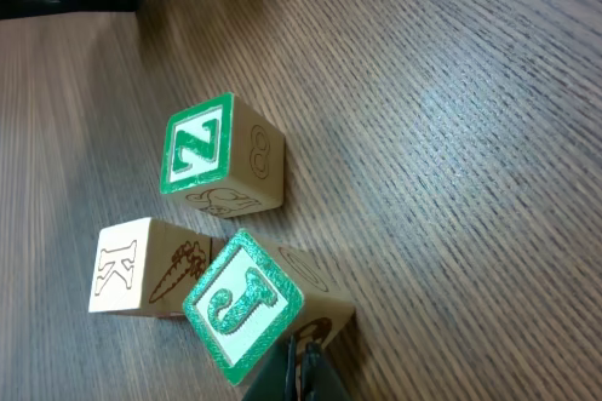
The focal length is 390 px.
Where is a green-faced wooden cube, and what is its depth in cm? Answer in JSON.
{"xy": [224, 145], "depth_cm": 11.9}
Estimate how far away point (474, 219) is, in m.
0.105
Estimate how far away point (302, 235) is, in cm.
13.2
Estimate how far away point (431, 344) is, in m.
0.103
